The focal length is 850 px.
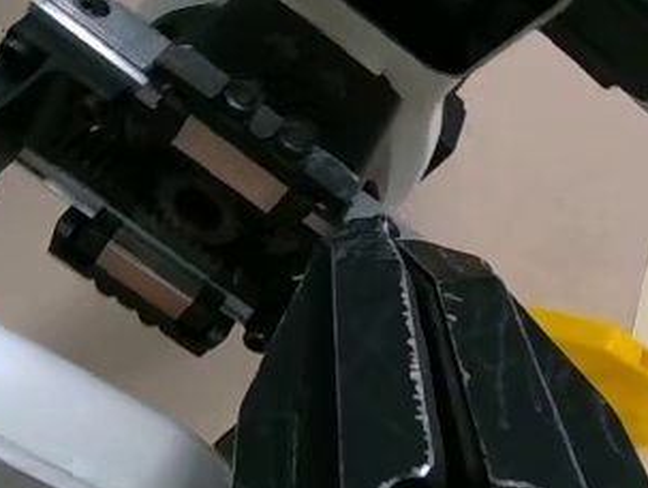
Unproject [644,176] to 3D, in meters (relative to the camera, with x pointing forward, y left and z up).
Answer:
(0.426, -0.163, 0.035)

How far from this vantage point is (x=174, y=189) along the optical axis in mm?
131

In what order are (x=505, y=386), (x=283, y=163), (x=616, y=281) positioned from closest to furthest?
(x=505, y=386) < (x=283, y=163) < (x=616, y=281)

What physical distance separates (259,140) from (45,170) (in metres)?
0.035

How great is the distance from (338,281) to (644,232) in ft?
1.237

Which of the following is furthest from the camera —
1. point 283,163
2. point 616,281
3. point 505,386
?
point 616,281

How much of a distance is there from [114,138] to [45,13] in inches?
0.82

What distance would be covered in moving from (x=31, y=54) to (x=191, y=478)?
0.069 metres

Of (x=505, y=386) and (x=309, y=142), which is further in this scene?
(x=309, y=142)

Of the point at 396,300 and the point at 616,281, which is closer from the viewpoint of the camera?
the point at 396,300

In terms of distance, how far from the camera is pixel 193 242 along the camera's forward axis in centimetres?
13.5

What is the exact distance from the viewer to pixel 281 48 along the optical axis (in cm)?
13.4

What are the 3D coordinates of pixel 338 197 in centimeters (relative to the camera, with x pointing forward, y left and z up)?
(12.3, -0.2, 0.7)

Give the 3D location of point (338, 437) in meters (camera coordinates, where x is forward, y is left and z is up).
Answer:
(0.063, -0.001, -0.014)

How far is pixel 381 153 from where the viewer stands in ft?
0.485

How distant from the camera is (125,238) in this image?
0.441 feet

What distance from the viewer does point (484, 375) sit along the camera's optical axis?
0.068 m

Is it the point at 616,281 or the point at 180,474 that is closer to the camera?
the point at 180,474

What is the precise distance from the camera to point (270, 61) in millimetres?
132

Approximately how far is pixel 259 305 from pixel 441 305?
67mm

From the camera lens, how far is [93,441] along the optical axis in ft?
0.247

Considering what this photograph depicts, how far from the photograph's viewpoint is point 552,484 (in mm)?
61
